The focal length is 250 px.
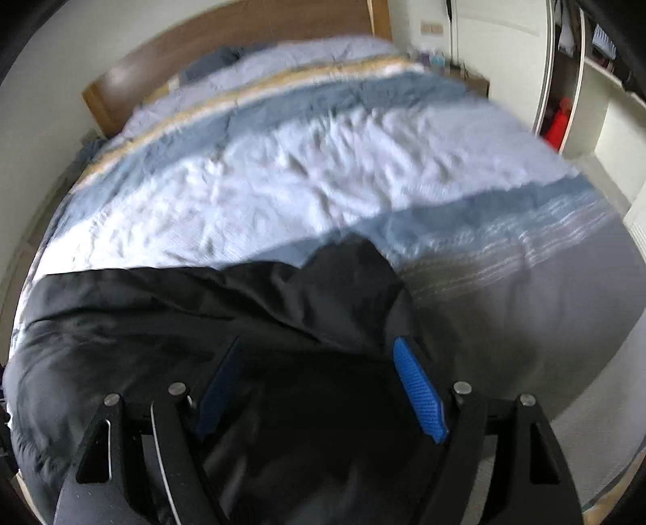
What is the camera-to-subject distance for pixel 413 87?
499 mm

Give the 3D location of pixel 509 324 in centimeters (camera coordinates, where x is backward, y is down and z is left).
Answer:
(-16.7, 4.6, -16.6)

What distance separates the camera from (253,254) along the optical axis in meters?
0.265

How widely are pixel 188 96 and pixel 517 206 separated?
122.3cm

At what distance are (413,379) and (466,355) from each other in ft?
0.374

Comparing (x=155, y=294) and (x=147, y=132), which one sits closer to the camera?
(x=155, y=294)

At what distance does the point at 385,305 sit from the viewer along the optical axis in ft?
0.479

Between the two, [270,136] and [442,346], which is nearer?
[442,346]

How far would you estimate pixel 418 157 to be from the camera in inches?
12.10

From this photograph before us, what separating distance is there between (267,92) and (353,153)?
0.549 m

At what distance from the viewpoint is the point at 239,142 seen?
0.438 meters

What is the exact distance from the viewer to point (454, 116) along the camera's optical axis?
0.392m

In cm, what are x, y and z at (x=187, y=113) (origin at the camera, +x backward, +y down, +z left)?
(-73.4, -63.2, 52.5)

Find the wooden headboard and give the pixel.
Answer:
[225,28]

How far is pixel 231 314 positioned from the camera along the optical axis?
0.177 metres

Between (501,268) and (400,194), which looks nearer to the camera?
(501,268)

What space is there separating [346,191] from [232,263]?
0.158 metres

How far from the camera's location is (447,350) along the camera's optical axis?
0.172 meters
